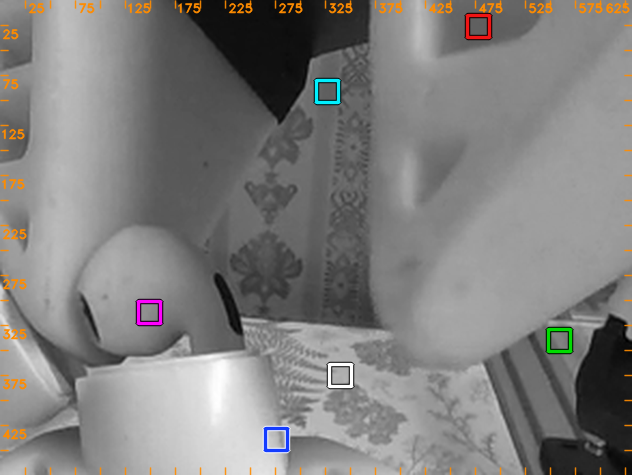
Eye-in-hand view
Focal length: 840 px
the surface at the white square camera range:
675 millimeters
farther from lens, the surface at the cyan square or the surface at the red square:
the surface at the cyan square
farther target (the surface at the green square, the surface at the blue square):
the surface at the green square
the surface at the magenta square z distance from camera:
95 millimeters
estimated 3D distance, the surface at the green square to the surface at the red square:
713 millimeters
